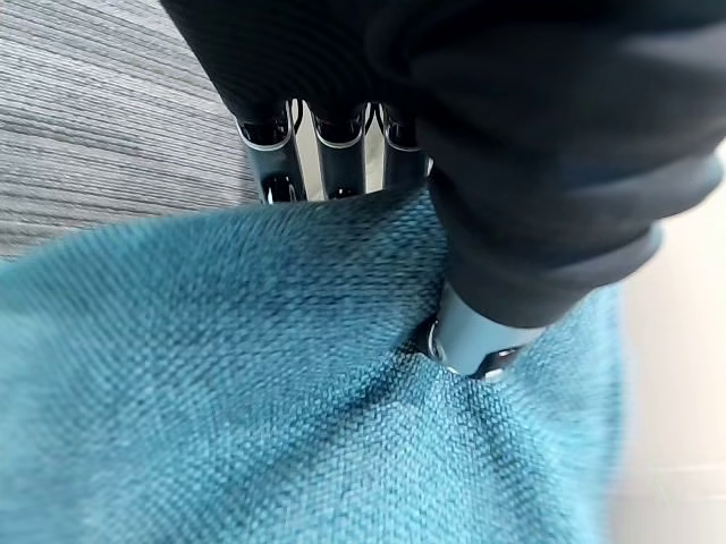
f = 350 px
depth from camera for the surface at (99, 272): 4.6 in.
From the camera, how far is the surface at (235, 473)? 4.3 in.
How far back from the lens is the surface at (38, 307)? 4.6 in.
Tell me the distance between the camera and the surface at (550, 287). 3.1 in.
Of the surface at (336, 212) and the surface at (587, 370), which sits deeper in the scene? The surface at (587, 370).
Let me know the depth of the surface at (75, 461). 4.3 in.
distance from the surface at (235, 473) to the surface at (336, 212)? 3.4 in.
